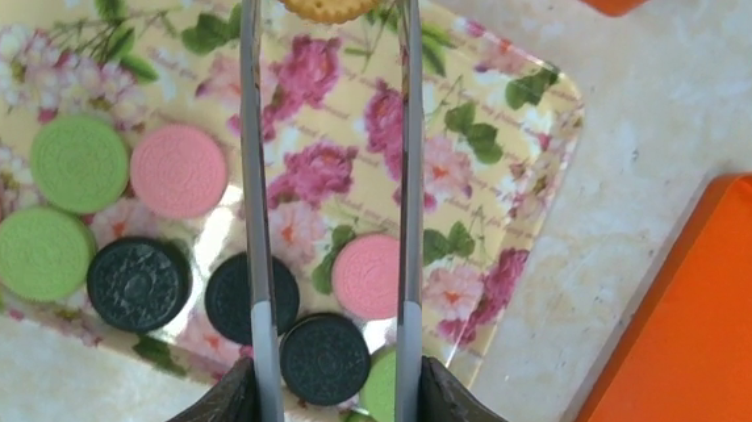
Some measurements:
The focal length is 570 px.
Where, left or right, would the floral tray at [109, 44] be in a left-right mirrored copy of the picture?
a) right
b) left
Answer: a
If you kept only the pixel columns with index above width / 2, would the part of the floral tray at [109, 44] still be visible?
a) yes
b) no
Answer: b
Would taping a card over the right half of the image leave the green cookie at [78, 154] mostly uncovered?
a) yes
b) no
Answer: a
